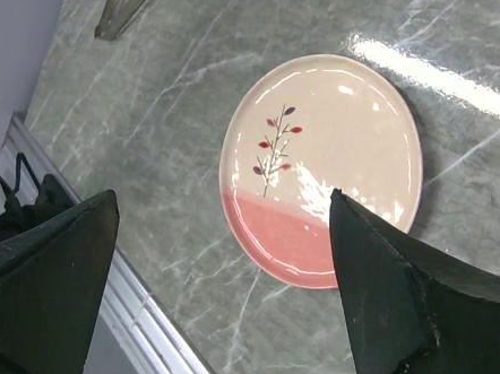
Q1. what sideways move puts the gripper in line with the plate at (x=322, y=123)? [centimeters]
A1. right by 8.1 centimetres

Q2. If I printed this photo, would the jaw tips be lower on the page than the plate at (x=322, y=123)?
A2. yep

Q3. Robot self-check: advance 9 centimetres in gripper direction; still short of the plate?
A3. yep

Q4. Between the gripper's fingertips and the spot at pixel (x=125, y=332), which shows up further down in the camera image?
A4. the spot at pixel (x=125, y=332)

